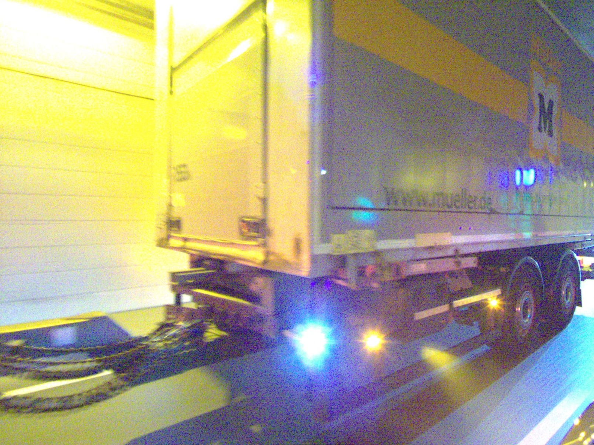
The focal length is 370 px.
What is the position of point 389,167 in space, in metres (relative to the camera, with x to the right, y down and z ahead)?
(0.61, -0.35, 2.42)

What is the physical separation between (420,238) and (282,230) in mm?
1008

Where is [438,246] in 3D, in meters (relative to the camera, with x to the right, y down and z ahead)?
(1.11, 0.18, 2.85)

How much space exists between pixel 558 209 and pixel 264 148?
4.12 meters

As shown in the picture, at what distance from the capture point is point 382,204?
7.84ft

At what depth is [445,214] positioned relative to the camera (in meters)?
2.84

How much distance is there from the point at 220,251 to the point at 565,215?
450cm

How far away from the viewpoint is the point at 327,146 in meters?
1.94

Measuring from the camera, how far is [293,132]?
2038mm

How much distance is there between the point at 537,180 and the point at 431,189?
2.35 metres

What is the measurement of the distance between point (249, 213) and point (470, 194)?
1.87 meters

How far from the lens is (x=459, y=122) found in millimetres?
2971

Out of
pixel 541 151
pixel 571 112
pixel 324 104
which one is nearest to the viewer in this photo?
pixel 324 104

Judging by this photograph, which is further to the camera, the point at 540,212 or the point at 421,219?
the point at 540,212

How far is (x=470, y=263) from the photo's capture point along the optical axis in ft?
12.8

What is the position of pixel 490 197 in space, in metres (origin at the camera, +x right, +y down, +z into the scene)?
(1.72, -0.22, 3.22)

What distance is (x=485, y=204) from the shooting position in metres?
3.26

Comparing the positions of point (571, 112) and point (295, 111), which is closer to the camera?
point (295, 111)

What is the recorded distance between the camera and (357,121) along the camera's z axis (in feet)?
6.68

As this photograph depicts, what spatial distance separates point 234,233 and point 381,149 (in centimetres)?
114

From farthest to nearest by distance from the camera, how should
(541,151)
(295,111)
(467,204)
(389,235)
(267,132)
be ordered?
(541,151) → (467,204) → (389,235) → (267,132) → (295,111)

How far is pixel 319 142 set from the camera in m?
2.11

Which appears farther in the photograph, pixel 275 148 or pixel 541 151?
pixel 541 151
